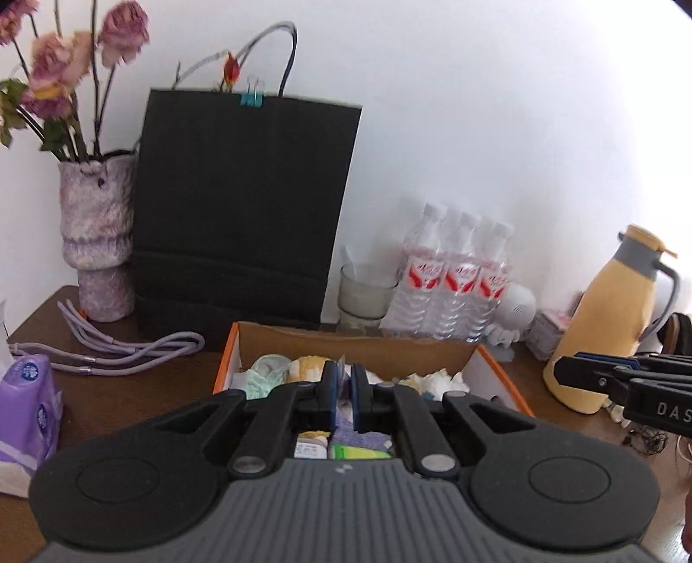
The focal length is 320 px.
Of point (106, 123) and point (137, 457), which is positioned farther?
point (106, 123)

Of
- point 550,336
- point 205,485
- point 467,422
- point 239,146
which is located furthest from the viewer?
point 550,336

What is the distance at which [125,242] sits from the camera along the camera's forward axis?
14.12 inches

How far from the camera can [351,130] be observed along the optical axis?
0.303 m

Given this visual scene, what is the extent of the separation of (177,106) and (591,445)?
41.2 centimetres

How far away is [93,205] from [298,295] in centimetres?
29.2

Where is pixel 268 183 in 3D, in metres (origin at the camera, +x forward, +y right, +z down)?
(0.329, -0.082, -0.114)

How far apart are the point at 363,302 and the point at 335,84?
12.16 inches

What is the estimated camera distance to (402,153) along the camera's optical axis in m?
0.430

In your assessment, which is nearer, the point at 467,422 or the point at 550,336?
the point at 467,422

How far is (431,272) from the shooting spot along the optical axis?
0.456 metres

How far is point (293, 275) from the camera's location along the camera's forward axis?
0.374 meters

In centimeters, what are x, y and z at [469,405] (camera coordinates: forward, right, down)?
(8.5, 3.6, 3.3)

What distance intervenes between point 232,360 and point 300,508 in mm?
304

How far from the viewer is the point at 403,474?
56mm

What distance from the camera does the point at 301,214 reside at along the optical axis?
343 mm

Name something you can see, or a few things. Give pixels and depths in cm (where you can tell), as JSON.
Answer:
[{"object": "purple cable", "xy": [130, 347]}, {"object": "black paper bag", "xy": [242, 208], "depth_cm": 33.8}, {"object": "purple tissue pack", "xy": [26, 403]}, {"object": "open cardboard box", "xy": [346, 342], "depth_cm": 38.8}]

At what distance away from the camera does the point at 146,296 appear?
368 millimetres
